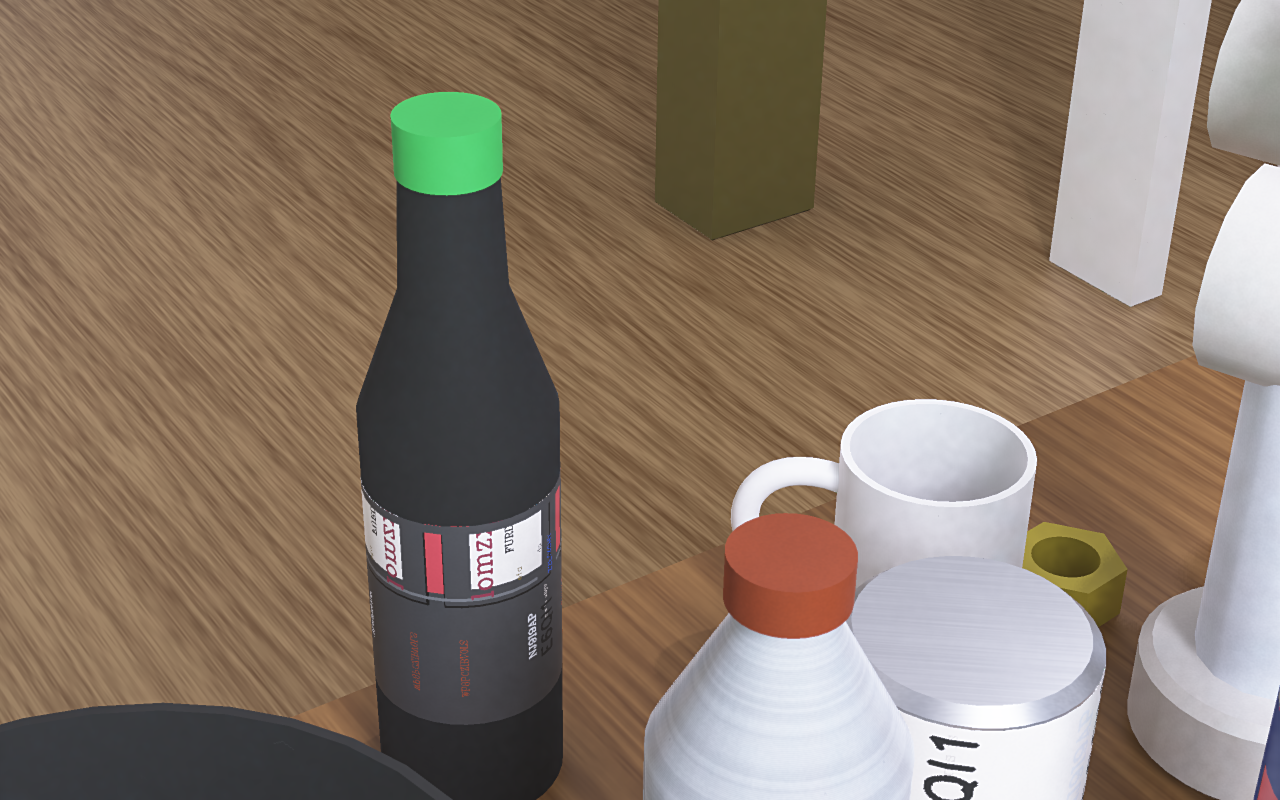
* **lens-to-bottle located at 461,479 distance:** 1.9 feet
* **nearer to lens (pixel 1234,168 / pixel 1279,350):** Pixel 1279,350
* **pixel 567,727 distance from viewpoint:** 2.3 feet
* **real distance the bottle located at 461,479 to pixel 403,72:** 7.1 feet
